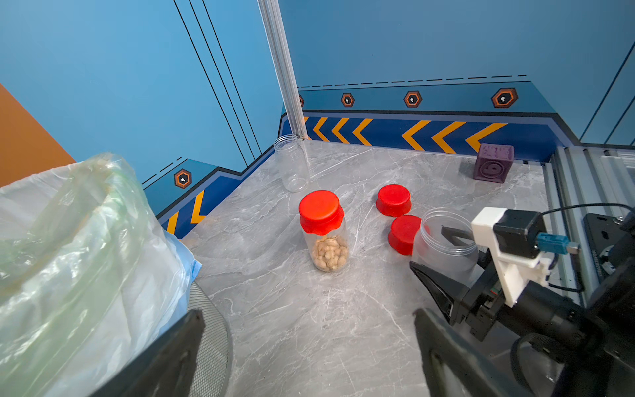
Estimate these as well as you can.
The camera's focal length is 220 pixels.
Measured in 3D, the distance from the spot at pixel (362, 198) to the spot at pixel (273, 135) is 43.1 cm.
The range from the camera to the spot at pixel (362, 198) is 52.7 cm.
Measured from the camera, the spot at pixel (435, 154) is 59.9 cm away.
The distance from the camera to the spot at pixel (145, 14) is 44.0 cm.
Of the spot at pixel (122, 347) and the spot at pixel (273, 135), the camera is closer to the spot at pixel (122, 347).
The spot at pixel (250, 232) sits 53.0 cm from the camera.
The spot at pixel (134, 325) is at a depth of 18.0 cm.
